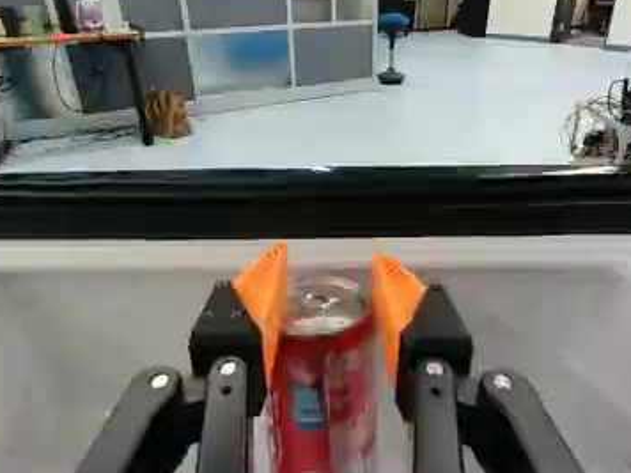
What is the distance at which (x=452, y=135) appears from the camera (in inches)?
109.66

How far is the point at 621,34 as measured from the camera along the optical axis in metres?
5.743

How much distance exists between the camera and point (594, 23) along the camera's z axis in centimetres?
625.2

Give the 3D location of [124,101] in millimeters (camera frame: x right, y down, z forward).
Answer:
(-1415, -1007, 3115)

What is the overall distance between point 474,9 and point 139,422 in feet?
30.996

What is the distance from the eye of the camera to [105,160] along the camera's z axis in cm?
266.0

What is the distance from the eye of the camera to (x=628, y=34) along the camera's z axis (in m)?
5.662

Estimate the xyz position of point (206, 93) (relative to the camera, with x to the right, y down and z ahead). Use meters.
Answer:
(-0.891, -1.180, 3.399)

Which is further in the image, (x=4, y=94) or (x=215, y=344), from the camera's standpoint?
(x=4, y=94)

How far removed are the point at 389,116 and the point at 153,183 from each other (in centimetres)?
325.0

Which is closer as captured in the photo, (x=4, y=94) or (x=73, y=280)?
(x=73, y=280)

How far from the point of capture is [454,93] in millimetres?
3869

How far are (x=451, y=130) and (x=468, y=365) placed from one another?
9.866 ft

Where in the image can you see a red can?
(323, 433)

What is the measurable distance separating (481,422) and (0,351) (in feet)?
0.869

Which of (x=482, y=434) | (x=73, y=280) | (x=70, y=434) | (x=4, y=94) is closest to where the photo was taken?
(x=482, y=434)

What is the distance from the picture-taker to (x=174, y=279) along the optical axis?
24.0 centimetres

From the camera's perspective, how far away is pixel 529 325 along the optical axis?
0.789ft
